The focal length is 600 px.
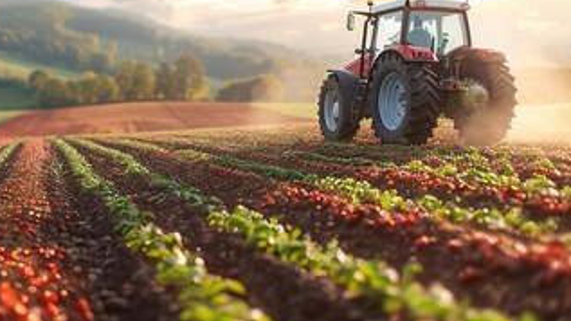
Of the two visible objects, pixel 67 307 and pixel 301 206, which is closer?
pixel 67 307

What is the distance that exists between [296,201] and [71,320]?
4309 mm

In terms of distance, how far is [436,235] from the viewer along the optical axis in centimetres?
681

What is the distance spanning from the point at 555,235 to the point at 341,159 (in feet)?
25.9

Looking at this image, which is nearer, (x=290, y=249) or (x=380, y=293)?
(x=380, y=293)

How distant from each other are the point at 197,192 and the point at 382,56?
6.76m

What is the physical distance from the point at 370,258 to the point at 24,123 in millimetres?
58920

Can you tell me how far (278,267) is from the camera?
6210 mm

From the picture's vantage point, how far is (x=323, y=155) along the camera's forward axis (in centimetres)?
1536

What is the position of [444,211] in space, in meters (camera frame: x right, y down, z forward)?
(1.91, 0.62, 7.59)

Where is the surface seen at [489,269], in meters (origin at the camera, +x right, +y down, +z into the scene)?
(1.79, 0.96, 5.57)

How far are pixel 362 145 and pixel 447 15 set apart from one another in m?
4.12

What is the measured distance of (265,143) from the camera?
22012 millimetres

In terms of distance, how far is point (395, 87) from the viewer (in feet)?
51.0

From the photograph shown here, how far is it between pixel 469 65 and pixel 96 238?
10737 mm

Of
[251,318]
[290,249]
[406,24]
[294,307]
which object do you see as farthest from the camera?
[406,24]

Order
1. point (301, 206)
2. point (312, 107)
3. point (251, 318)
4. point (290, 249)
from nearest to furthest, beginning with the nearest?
point (251, 318) → point (290, 249) → point (301, 206) → point (312, 107)

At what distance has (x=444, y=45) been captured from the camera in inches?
638

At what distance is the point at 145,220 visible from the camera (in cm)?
926

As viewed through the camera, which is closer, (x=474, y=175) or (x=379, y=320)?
(x=379, y=320)

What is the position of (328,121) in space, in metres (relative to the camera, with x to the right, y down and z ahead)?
(1.36, -1.27, 19.75)

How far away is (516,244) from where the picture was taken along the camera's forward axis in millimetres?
6056

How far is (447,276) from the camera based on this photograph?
227 inches
